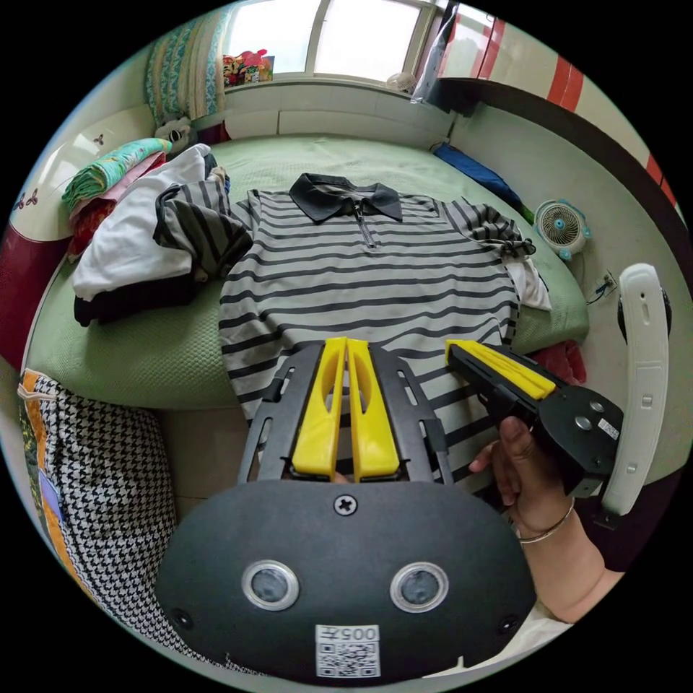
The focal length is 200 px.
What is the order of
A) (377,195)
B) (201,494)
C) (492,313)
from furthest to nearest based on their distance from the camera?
(201,494)
(377,195)
(492,313)

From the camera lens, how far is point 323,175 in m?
0.371

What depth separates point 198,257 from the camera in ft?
0.727

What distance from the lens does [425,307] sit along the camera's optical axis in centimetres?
29.0

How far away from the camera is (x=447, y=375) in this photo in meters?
0.182

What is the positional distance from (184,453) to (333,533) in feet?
2.742

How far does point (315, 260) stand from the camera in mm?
299

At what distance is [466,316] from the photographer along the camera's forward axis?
29.3cm

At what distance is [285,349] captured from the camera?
0.235m

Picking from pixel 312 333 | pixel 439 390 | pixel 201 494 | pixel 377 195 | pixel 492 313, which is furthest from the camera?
pixel 201 494

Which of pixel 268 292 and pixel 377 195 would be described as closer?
pixel 268 292

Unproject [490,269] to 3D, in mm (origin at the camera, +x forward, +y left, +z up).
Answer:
(330, -285, 167)

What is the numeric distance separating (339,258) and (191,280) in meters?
0.232

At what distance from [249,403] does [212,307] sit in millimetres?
153

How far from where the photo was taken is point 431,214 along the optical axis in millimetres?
404

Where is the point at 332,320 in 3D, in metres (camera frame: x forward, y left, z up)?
(0.263, 0.022, 0.042)

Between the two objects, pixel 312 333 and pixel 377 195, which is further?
pixel 377 195

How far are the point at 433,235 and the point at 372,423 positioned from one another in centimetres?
43.3

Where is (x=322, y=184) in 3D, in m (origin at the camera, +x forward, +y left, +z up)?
(0.374, 0.063, 0.391)

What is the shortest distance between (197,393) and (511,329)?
21.31 inches

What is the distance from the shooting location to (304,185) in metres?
0.358

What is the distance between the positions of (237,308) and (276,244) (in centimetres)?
14.8
